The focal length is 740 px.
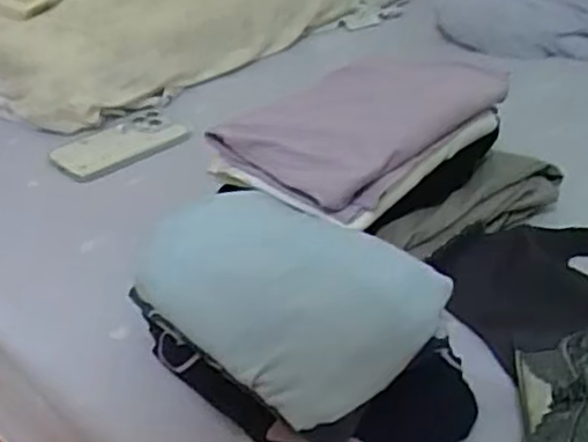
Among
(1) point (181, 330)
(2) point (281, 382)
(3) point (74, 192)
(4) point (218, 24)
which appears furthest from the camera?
(4) point (218, 24)

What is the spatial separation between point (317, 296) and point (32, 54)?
52.7 cm

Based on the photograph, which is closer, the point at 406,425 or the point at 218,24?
the point at 406,425

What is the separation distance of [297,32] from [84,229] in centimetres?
49.5

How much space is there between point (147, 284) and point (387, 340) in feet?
0.674

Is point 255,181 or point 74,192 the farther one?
point 74,192

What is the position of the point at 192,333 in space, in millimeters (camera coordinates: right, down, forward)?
(-70, 78, 513)

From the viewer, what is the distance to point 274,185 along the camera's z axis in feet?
1.949

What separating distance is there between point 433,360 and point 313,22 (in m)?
0.667

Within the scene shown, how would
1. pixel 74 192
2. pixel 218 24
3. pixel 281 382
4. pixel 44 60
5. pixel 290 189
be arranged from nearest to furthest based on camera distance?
pixel 281 382
pixel 290 189
pixel 74 192
pixel 44 60
pixel 218 24

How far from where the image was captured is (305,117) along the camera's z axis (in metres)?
0.620

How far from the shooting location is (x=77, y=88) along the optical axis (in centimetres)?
81.2

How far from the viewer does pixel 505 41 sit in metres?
1.006

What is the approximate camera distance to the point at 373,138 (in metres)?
0.580

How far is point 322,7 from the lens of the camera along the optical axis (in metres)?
1.038

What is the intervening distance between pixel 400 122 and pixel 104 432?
0.328 meters

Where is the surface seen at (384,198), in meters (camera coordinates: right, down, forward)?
(0.070, -0.018, 0.578)

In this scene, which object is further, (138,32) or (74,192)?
(138,32)

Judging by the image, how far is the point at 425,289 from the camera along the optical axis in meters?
0.490

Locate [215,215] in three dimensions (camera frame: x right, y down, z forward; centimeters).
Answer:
(-6.1, -0.4, 57.7)

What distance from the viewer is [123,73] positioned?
0.874 meters

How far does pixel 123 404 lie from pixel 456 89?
0.374 meters

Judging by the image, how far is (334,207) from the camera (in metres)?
0.563
